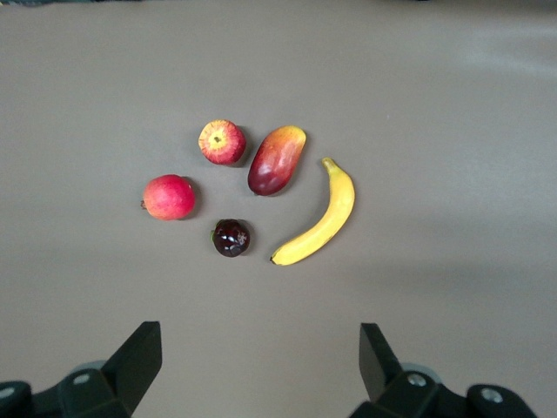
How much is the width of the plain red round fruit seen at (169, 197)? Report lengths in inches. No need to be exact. 3 inches, roughly.
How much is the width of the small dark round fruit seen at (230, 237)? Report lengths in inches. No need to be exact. 2 inches, roughly.
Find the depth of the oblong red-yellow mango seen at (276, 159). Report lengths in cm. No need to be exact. Roughly 51 centimeters.
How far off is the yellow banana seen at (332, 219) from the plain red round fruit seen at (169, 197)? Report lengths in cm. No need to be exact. I'd say 26 centimeters.
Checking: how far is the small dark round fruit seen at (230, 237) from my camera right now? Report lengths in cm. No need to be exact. Roughly 53 centimeters.
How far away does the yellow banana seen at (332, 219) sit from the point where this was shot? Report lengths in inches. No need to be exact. I'd estimate 21 inches.
